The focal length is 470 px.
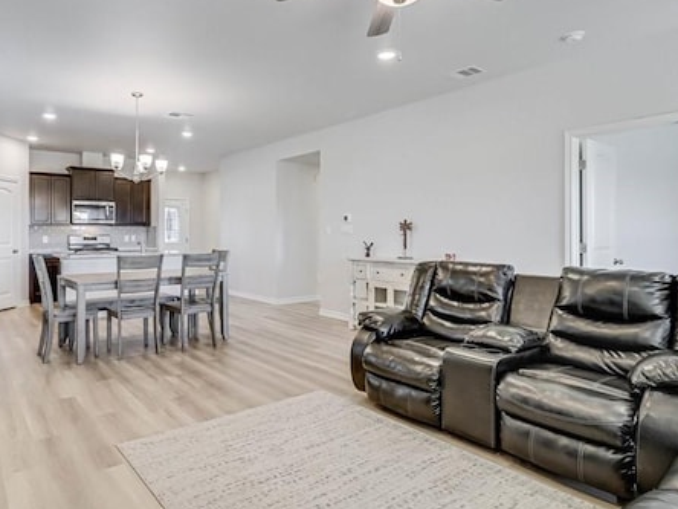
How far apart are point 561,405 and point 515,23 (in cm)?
279

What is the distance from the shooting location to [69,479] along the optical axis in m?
2.25

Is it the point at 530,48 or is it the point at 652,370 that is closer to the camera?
the point at 652,370

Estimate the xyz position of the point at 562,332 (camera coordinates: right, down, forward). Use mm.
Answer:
(1363, 480, 3116)

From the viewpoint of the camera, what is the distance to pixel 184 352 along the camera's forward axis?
4738 mm

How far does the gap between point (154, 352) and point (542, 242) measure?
4.03 m

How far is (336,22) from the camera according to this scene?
11.4 feet

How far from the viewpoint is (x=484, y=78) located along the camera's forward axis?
5.00m

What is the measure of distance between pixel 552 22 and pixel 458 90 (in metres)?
1.67

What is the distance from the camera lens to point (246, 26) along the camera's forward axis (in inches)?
136

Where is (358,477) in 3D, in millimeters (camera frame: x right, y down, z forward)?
(83, 1137, 2444)

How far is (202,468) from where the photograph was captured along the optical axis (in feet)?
8.00

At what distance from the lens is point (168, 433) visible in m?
2.82

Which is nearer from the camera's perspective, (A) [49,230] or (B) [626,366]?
(B) [626,366]

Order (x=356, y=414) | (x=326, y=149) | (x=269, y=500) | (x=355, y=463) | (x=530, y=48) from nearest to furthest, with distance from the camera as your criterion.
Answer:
(x=269, y=500) → (x=355, y=463) → (x=356, y=414) → (x=530, y=48) → (x=326, y=149)

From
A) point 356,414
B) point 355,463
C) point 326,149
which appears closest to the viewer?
point 355,463

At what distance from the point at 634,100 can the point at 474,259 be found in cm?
201

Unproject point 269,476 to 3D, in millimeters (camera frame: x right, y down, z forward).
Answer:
(-369, 1140, 2406)

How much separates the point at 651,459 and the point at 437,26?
3.06 metres

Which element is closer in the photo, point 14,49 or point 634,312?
point 634,312

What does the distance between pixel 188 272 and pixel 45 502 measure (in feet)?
10.8

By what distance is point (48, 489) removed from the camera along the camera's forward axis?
2.15 metres

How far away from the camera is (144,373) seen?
3969 mm
